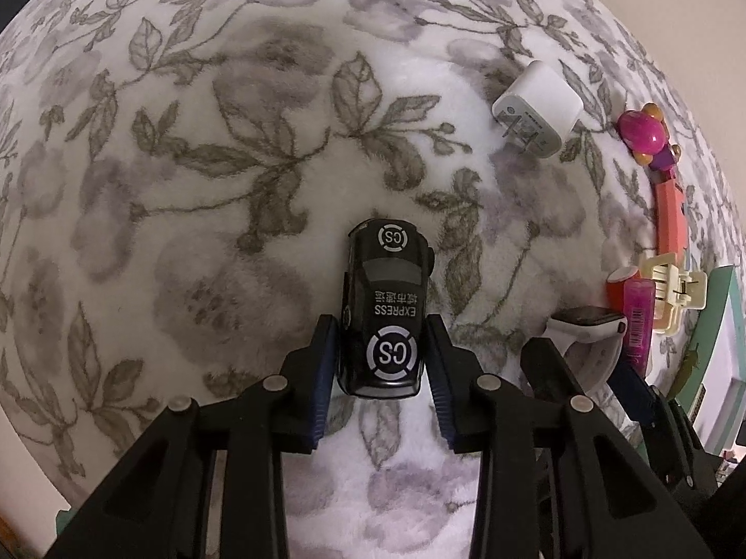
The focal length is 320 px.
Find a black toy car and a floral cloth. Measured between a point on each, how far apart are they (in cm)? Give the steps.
Black toy car: pixel (390, 257), depth ≈ 11.7 cm
Floral cloth: pixel (254, 73), depth ≈ 13.9 cm
Gap in the image plane ≈ 11.5 cm
Depth gap = 13.9 − 11.7 = 2.2 cm
Straight-line distance = √(gap in the image plane² + depth gap²) = √(11.5² + 2.2²) = 11.7 cm
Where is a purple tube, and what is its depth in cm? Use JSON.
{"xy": [639, 292], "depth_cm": 12.8}
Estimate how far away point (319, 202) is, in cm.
13.4
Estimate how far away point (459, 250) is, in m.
0.14
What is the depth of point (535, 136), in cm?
14.9
